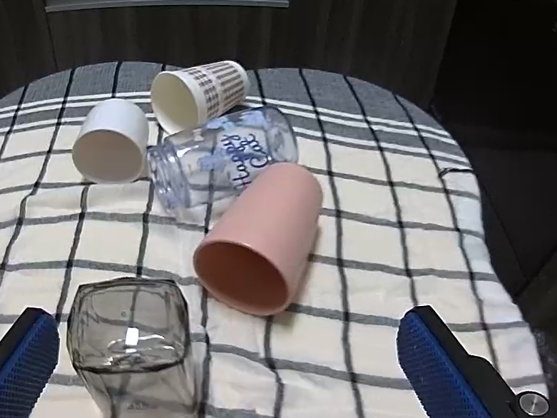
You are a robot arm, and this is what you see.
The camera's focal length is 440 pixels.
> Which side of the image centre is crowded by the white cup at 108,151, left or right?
left
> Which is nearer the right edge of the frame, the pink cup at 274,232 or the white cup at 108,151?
the pink cup
